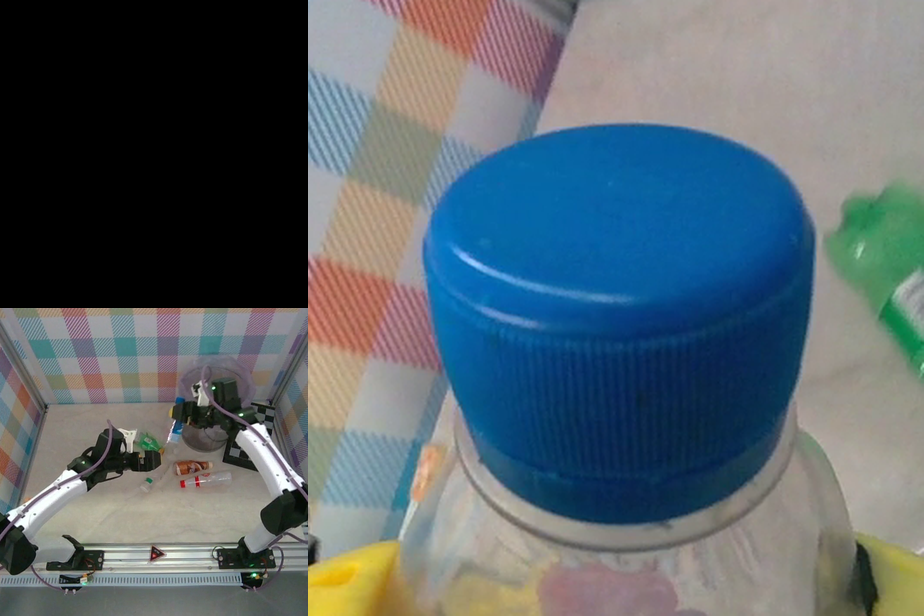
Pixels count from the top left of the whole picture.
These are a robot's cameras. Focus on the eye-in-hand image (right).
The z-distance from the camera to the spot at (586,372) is 5.6 cm.
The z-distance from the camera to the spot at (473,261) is 6.0 cm.
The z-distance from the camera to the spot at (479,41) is 76.9 cm.
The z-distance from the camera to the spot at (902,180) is 43.1 cm.
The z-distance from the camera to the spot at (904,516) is 37.5 cm.
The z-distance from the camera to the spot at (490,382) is 6.1 cm.
